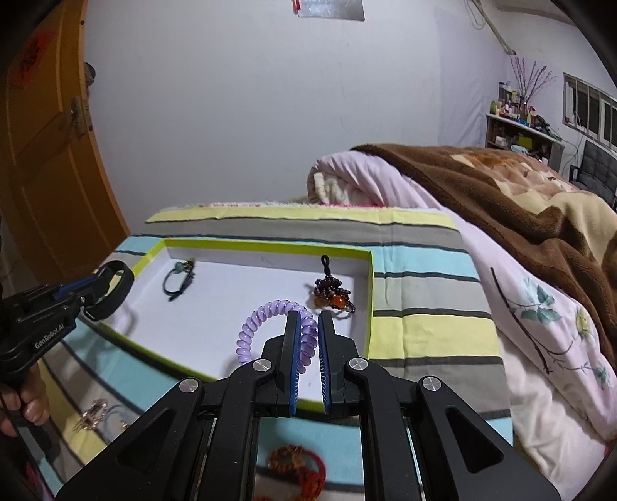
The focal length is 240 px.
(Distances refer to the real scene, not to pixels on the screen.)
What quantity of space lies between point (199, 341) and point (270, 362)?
151 millimetres

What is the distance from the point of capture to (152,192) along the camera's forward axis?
107.5cm

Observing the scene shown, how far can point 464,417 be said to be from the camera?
0.047m

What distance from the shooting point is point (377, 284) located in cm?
23.7

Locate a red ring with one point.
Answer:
(297, 466)

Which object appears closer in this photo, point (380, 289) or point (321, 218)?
point (380, 289)

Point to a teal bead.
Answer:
(179, 265)

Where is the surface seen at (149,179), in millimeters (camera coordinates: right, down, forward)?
(-850, -433, 1030)

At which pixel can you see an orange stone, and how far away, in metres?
[334, 297], 0.204 metres

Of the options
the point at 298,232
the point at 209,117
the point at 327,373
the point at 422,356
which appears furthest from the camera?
the point at 209,117

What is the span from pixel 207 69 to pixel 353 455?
4.435 ft

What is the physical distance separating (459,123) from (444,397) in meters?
2.054

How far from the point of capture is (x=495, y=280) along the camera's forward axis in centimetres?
26.8

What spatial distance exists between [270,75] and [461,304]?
124.3cm

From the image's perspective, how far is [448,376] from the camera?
0.473 feet

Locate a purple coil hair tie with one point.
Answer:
(253,326)

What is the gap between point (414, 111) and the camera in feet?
4.004

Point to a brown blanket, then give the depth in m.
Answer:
(501, 193), 0.393 m

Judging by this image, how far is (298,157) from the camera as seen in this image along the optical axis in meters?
1.230

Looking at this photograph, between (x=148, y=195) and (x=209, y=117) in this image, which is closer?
(x=209, y=117)

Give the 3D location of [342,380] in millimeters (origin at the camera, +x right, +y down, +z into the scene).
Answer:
(12, 42, 75)

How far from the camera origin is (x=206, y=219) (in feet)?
1.264
